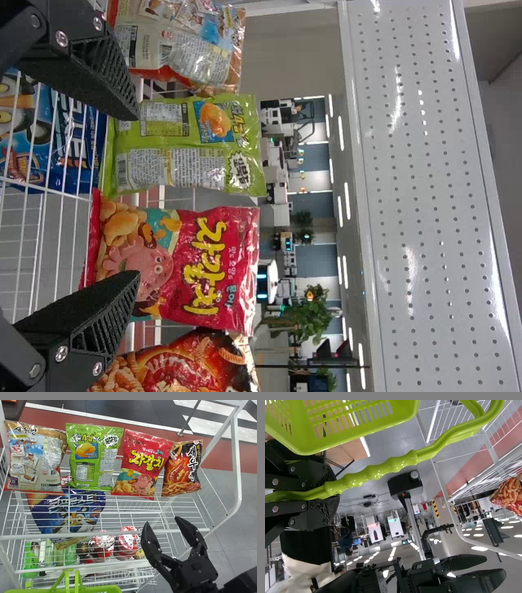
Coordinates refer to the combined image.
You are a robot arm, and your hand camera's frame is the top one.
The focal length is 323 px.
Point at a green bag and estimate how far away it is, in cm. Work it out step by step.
Location: (184, 147)
Endpoints: (113, 143), (259, 144)
Span in pixels = √((259 - 113)² + (144 - 143)²) = 146 px
True span ≈ 20.5 cm
Distance from the camera = focal length · true span / span in pixels = 323 · 20.5 / 146 = 45.4 cm
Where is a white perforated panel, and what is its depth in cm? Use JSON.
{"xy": [432, 197], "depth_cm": 45.0}
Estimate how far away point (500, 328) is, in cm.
40.5
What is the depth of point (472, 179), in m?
0.45
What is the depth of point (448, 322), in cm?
41.6
